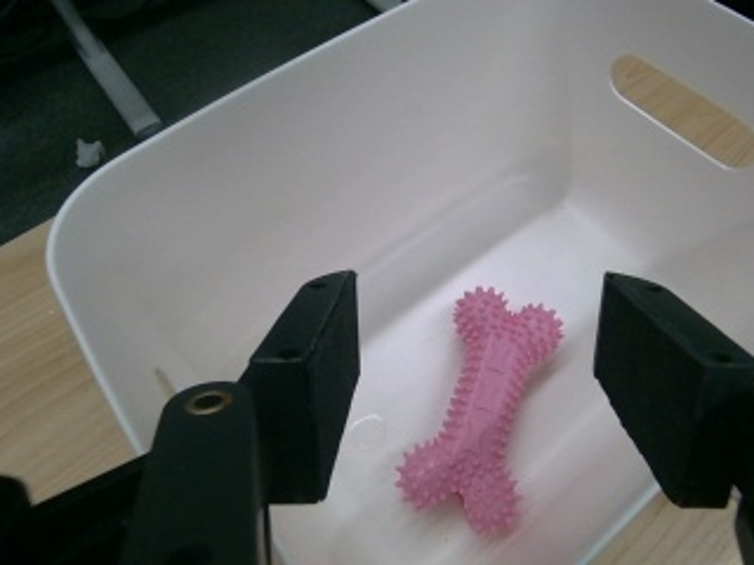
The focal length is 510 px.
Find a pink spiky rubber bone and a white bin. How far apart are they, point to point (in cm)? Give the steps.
Pink spiky rubber bone: at (455, 464), depth ≈ 23.1 cm
White bin: at (437, 158), depth ≈ 28.6 cm
Difference in the image plane ≈ 15.2 cm
Depth difference = 28.6 - 23.1 = 5.5 cm
Straight-line distance = sqrt(difference in the image plane^2 + depth difference^2) = sqrt(15.2^2 + 5.5^2) = 16.2 cm
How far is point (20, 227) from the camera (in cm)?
112.3
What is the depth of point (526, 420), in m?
0.27
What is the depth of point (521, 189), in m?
0.33
